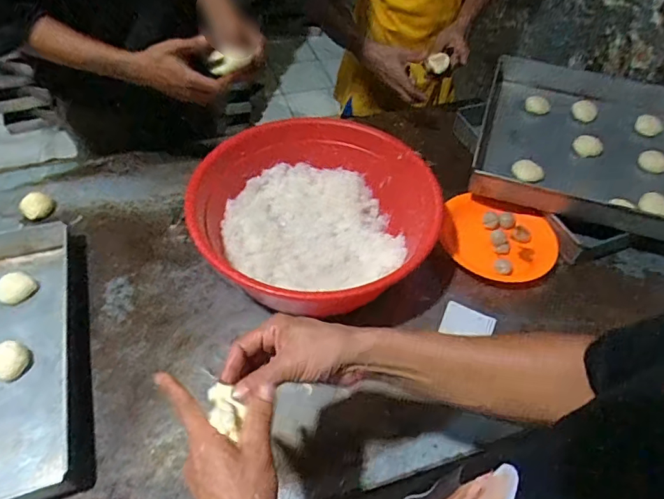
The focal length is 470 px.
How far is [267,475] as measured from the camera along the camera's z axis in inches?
15.08

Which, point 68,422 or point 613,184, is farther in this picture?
point 613,184

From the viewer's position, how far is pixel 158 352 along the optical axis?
0.75 meters

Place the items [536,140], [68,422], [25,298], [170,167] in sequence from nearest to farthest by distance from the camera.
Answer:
1. [68,422]
2. [25,298]
3. [170,167]
4. [536,140]

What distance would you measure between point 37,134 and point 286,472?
237.2 cm

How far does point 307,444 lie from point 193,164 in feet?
2.13

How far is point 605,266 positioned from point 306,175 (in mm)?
594

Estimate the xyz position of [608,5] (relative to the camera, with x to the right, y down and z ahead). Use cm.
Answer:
(69.7, -61.4, 119.5)

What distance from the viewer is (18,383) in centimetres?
72.2

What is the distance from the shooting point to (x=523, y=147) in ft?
4.03

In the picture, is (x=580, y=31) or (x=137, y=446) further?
(x=580, y=31)

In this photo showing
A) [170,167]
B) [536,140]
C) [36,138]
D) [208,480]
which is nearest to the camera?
[208,480]

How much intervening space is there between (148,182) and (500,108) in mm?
848

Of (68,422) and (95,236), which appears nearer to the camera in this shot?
(68,422)

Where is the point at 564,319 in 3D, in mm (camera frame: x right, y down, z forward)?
(412, 124, 842)

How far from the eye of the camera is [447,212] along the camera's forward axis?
3.007ft

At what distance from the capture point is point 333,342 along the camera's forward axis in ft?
1.48

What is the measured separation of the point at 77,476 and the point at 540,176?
941 mm

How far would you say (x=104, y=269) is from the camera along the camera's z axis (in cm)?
84.9

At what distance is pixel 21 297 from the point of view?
81.3cm

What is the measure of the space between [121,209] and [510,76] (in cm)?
92.8

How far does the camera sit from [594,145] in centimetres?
101.1

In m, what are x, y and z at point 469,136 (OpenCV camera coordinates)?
(0.348, -0.285, 1.204)
